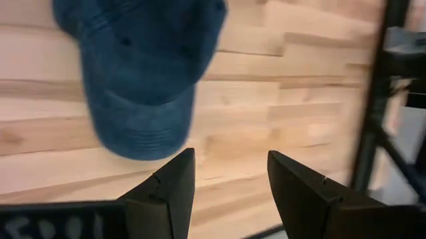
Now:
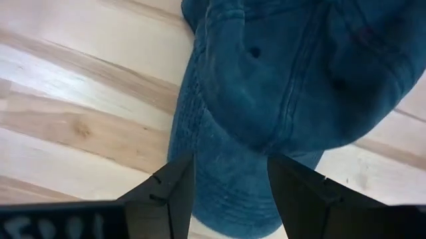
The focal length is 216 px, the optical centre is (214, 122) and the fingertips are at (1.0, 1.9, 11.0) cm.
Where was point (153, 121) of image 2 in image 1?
[72, 111]
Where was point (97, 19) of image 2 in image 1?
out of view
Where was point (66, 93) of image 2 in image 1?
out of view
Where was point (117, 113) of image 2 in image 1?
[38, 116]
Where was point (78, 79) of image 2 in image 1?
out of view
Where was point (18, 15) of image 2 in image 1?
out of view
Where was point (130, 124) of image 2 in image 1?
[54, 120]
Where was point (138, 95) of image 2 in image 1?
[49, 97]
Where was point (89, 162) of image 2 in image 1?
[33, 160]
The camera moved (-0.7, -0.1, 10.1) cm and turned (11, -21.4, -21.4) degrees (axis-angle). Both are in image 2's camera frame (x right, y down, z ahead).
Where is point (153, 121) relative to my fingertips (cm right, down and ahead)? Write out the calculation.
Match in image 1: (72, 111)
Lens distortion: small, but there's too little parallax to triangulate reliably
Estimated depth ≈ 17.3 cm
Right of the camera = (x - centre x) · depth / focal length = (153 - 214) · 17.3 / 216 = -4.9 cm
Down from the camera = (y - centre y) · depth / focal length = (121 - 122) · 17.3 / 216 = -0.1 cm
From the fingertips = (right, down, depth) - fingertips = (-4.9, -0.1, 17.3) - (1.0, 1.9, 11.0) = (-5.9, -2.0, 6.3) cm
Between the fingers? no
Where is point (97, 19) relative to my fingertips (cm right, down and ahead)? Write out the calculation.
Match in image 1: out of view, so can't triangulate
Estimated depth ≈ 15.9 cm
Right of the camera ≈ -8.8 cm
Down from the camera ≈ -7.7 cm
From the fingertips = (right, down, depth) - fingertips = (-8.8, -7.7, 15.9) - (1.0, 1.9, 11.0) = (-9.8, -9.6, 4.9) cm
Between the fingers? no
